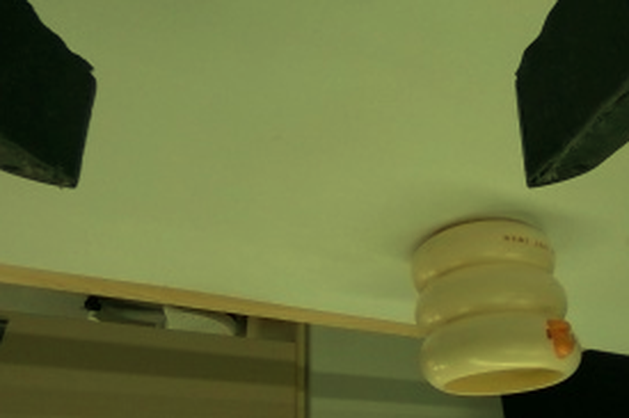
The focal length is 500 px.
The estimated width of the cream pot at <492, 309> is 97 mm.
